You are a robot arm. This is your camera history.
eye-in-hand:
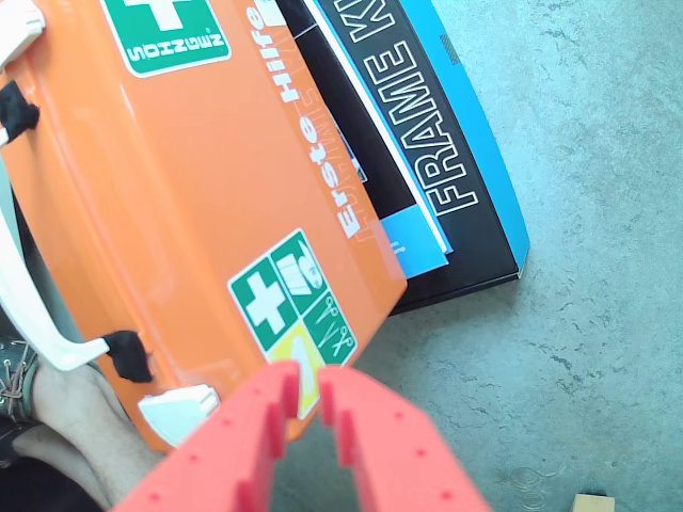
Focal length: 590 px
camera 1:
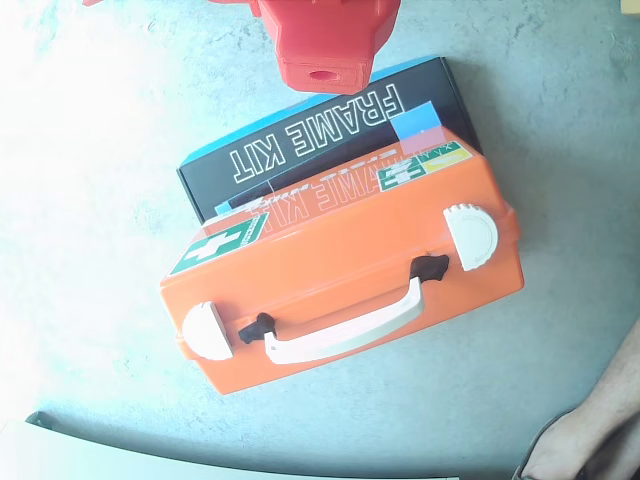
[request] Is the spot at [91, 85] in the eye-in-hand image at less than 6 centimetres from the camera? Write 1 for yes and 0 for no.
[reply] 0
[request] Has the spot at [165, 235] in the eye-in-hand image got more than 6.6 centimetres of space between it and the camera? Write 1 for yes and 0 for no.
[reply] 1
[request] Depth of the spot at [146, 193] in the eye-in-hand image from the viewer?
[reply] approx. 13.5 centimetres
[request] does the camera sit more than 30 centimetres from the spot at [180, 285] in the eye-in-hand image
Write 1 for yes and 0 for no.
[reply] 0
